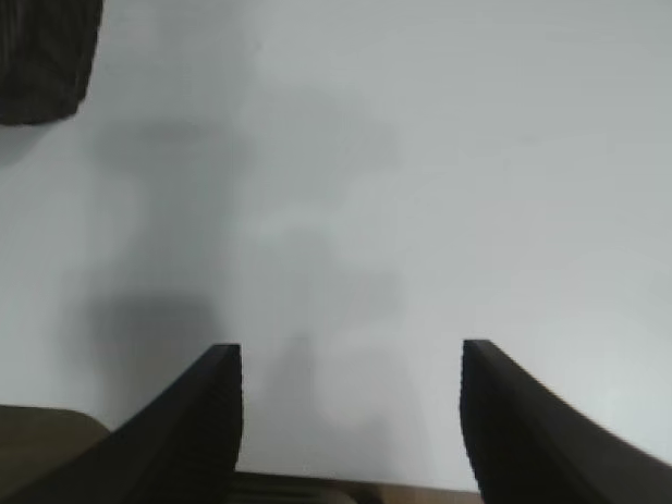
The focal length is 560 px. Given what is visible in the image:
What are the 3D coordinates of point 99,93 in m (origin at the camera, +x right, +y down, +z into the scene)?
(-0.139, -0.094, 0.330)

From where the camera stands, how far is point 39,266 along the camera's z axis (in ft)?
1.020

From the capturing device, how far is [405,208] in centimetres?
29.7

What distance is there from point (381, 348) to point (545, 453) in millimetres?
208

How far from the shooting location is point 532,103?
0.993 ft

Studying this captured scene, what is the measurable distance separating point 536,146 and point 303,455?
0.660 feet

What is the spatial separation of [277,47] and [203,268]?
136 millimetres

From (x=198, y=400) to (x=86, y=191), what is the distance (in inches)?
10.27

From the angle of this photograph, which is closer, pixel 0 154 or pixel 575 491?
pixel 575 491

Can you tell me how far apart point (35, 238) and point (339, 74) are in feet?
0.635

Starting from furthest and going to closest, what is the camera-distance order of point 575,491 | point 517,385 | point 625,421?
1. point 625,421
2. point 517,385
3. point 575,491

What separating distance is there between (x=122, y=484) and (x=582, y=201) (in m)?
0.276

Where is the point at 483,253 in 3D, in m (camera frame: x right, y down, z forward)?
(0.077, 0.001, 0.291)

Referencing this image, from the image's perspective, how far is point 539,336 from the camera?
27.8 centimetres

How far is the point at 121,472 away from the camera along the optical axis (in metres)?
0.074

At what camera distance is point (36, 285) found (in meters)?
0.308

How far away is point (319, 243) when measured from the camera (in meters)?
0.297

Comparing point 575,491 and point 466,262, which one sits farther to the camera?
point 466,262

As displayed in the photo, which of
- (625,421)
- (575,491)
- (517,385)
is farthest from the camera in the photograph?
(625,421)

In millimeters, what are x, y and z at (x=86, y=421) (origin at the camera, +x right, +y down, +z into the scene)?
(-126, 86, 287)

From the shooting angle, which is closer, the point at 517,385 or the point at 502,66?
the point at 517,385

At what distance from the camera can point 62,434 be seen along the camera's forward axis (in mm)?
283

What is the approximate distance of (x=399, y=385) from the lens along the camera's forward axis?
27.8 centimetres
